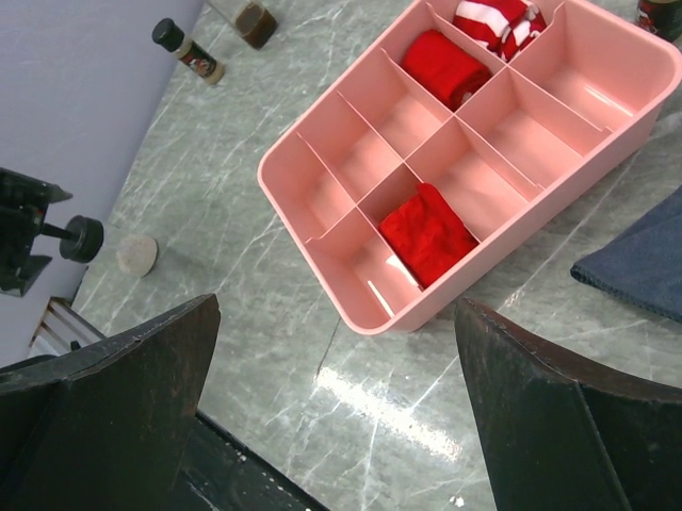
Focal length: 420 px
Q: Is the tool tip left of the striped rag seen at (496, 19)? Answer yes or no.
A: yes
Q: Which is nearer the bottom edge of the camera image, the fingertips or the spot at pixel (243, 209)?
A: The fingertips are nearer the bottom of the camera image than the spot at pixel (243, 209).
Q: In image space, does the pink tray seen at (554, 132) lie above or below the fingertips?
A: In the photo, the pink tray seen at (554, 132) is above the fingertips.
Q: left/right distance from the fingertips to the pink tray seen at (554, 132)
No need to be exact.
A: For the pink tray seen at (554, 132): 0.19 m to the right.
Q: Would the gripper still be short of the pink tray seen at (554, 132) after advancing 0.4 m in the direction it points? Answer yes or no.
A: no
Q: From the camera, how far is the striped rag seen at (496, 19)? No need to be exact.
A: 0.38 m from the camera.
